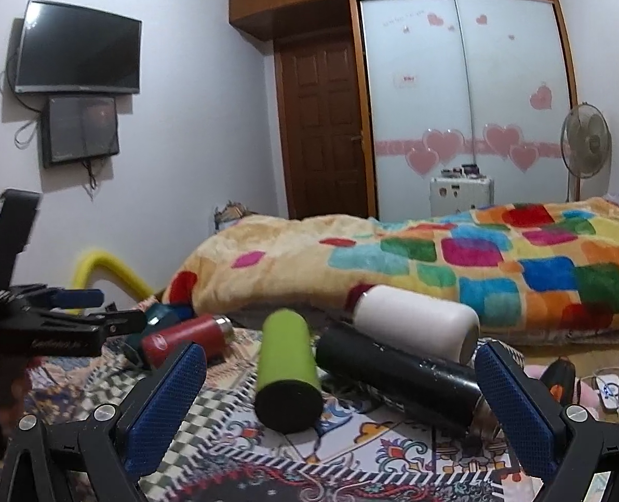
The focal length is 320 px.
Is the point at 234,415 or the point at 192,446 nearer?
the point at 192,446

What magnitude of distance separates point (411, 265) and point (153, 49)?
6.021 ft

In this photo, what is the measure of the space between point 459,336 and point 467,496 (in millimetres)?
158

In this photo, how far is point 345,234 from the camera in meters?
1.06

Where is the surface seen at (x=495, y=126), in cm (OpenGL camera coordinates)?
(122.2, 85.0, -177.2)

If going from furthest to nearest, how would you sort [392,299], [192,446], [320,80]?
1. [320,80]
2. [392,299]
3. [192,446]

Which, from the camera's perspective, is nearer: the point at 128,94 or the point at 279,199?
the point at 128,94

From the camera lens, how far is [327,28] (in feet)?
8.06

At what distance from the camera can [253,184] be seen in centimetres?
268.2

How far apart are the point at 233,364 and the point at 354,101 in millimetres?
2712

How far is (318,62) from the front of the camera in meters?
2.62

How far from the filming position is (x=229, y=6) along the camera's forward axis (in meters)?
2.06

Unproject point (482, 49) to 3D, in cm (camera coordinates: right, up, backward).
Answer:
(113.7, 139.1, -162.8)

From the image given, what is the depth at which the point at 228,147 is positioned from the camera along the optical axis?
230.2cm

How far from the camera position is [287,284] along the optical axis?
26.46 inches

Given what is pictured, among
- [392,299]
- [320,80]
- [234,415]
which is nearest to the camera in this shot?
[234,415]

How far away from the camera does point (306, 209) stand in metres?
3.10

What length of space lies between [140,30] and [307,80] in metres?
1.77

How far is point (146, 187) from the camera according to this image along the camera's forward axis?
61.28 inches

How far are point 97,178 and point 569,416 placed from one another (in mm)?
1639

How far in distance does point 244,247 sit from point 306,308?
0.30 meters

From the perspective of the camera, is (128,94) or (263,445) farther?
(128,94)

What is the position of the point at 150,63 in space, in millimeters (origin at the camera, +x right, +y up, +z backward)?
(-938, 1070, -1453)
